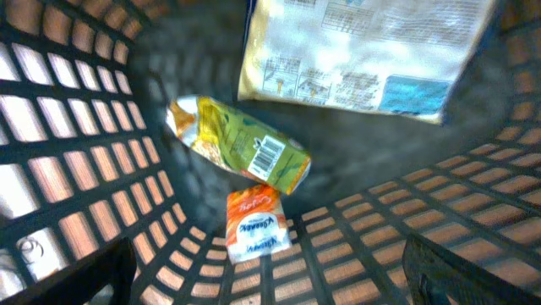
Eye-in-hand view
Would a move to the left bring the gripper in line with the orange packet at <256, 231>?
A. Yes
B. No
A
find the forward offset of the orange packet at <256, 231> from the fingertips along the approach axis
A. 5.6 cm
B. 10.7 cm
B
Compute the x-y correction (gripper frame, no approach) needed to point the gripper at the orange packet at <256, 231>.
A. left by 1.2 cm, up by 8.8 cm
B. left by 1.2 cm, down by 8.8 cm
B
